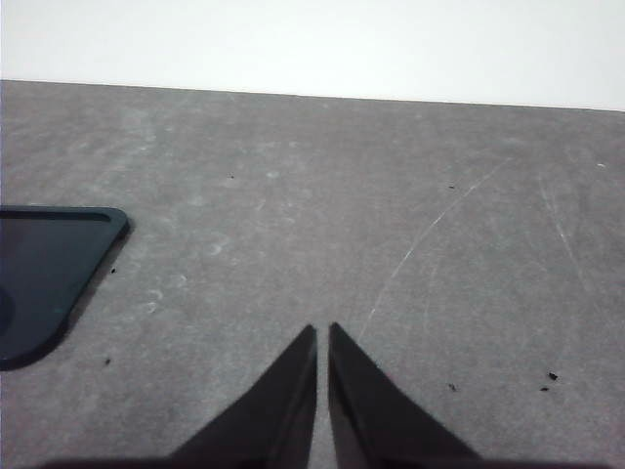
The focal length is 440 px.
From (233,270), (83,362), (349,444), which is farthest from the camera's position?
(233,270)

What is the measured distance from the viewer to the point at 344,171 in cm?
47.8

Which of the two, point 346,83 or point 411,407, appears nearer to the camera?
point 411,407

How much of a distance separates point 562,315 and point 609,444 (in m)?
0.097

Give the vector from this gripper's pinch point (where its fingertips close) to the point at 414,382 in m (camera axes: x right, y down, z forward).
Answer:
(0.053, 0.056, 0.129)

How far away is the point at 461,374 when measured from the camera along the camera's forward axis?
25.9cm

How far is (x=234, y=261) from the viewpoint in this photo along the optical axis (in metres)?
0.337

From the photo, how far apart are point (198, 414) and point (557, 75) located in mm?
694

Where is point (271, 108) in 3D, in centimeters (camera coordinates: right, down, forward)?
(-7.0, -18.0, 63.7)

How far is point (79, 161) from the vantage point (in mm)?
463

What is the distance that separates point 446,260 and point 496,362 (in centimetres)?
10.1

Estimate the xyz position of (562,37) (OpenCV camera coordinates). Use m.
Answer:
(0.351, -0.283, 0.639)

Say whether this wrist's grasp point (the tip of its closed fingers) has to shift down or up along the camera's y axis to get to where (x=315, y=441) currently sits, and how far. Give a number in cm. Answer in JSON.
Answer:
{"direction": "down", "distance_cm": 7.4}

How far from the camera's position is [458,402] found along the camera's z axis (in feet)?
0.797

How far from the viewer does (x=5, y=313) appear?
27.5cm

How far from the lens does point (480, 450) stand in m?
0.220

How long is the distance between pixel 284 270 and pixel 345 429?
0.241m

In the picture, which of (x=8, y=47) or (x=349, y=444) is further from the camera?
(x=8, y=47)

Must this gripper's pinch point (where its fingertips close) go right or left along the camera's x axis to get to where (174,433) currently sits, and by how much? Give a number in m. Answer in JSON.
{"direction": "left", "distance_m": 0.074}

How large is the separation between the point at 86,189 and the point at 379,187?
283mm

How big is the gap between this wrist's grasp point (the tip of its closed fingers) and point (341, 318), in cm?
17.2

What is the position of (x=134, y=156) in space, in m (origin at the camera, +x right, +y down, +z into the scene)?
(-0.201, -0.083, 0.479)

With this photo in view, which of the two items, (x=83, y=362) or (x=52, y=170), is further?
(x=52, y=170)

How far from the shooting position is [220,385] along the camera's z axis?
24.4cm

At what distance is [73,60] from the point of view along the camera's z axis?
2.207 feet

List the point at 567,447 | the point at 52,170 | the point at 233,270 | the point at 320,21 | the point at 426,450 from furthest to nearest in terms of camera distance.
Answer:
the point at 320,21, the point at 52,170, the point at 233,270, the point at 567,447, the point at 426,450

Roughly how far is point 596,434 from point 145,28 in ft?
2.312
